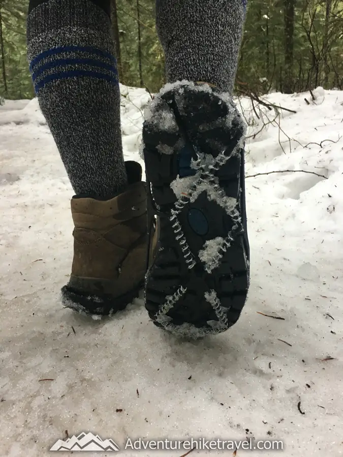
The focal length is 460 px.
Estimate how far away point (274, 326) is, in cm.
55.0
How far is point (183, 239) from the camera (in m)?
0.447
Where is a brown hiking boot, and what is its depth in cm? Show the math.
Pixel: (108, 249)
Edges: (92, 313), (131, 162)
Span in pixels = √((131 - 92)² + (313 - 162)²) = 156 px
Actual span ≈ 19.1 cm
Distance from the camera = focal length · actual span / span in pixels = 460 · 19.1 / 156 = 56.3 cm
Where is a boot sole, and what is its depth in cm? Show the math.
Pixel: (195, 213)
Edges: (193, 85), (199, 335)
Span in pixels = √((199 - 193)² + (335 - 85)²) = 250 px
Actual span ≈ 24.3 cm
Distance from the camera = focal length · actual span / span in pixels = 460 · 24.3 / 250 = 44.7 cm
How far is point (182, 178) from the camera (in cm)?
43.5
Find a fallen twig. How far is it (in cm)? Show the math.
Pixel: (287, 171)
Edges: (245, 176), (325, 176)
Span in pixels = 325 - 245 = 80 px
Actual span ≈ 19.1 cm
Distance from the camera = focal length · actual span / span in pixels = 460 · 19.1 / 80 = 109.8 cm
